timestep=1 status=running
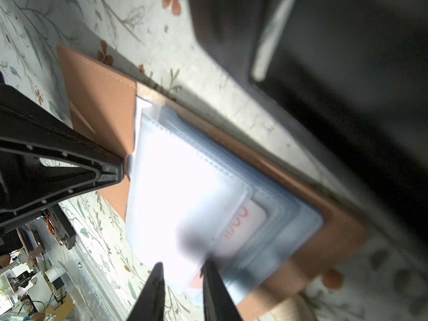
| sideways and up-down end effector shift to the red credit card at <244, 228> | right: 2cm / up: 3cm |
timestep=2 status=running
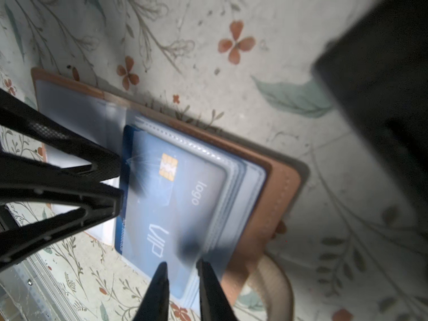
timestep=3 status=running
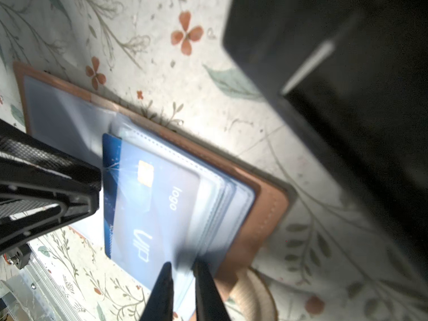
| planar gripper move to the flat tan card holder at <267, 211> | right: 3cm / up: 4cm |
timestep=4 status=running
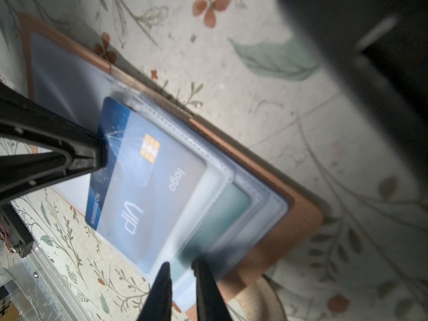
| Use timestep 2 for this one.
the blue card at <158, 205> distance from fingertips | 4cm |
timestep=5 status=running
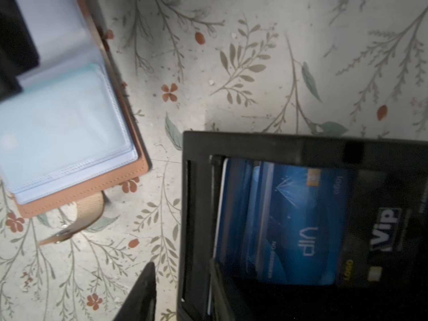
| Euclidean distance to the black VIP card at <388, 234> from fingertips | 14cm |
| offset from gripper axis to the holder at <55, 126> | left: 9cm / up: 5cm |
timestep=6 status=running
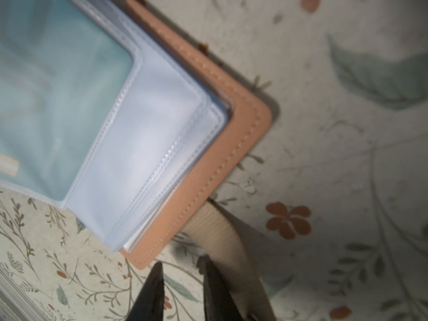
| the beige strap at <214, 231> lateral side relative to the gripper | right |
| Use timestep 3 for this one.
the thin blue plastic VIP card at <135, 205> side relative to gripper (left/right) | left |
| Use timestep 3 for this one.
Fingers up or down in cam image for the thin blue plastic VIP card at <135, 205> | up |
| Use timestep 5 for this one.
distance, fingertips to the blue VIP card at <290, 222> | 8cm |
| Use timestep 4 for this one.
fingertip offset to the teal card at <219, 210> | right: 1cm / up: 4cm / forward: 0cm |
